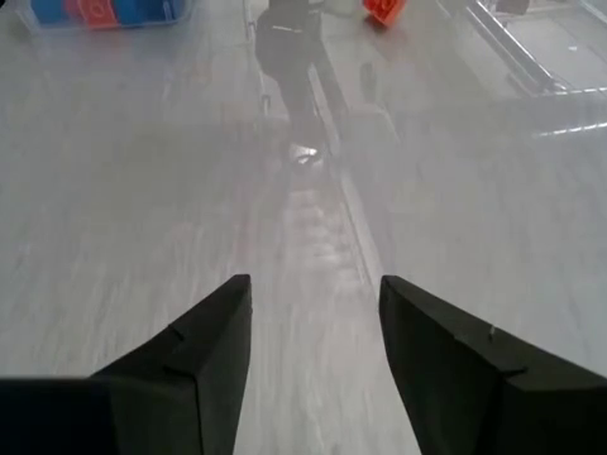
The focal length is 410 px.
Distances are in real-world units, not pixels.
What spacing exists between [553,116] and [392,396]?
26.0 cm

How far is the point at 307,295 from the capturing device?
0.228 m

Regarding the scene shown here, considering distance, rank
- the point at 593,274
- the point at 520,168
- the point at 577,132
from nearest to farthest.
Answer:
the point at 593,274, the point at 520,168, the point at 577,132

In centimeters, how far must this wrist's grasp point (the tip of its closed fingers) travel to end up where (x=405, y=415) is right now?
11.3

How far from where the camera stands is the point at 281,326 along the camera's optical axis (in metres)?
0.216

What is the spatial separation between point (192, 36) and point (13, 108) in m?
0.185

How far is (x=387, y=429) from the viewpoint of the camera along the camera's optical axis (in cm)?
18.6

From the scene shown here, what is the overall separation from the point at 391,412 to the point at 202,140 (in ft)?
0.737

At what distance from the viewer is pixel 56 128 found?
0.319m

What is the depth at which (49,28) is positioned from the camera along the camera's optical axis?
0.421 meters

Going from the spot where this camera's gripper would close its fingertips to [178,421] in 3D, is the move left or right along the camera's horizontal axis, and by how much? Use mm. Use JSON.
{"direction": "left", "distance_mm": 18}

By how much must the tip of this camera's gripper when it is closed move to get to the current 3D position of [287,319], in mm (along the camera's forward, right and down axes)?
(109, -10, 30)

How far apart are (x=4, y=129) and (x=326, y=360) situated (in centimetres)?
31.9

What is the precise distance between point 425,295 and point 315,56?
34.3 cm

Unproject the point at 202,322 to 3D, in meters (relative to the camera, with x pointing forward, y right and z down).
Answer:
(0.075, -0.019, 0.018)

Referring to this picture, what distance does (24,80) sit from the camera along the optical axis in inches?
14.40

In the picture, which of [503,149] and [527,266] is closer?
[527,266]

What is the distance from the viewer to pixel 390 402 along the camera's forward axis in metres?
0.193

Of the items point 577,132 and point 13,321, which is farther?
point 577,132

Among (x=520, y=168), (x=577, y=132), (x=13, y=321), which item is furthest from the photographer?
(x=577, y=132)

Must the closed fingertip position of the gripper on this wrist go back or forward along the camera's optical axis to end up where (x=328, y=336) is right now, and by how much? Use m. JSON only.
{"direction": "forward", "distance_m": 0.103}

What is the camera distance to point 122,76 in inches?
14.48

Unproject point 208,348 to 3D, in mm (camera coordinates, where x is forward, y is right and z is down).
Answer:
(66, -16, 20)

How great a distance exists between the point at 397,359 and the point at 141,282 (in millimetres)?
178

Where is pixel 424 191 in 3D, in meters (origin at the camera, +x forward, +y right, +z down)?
(0.278, 0.079, -0.024)

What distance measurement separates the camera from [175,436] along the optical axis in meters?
0.051
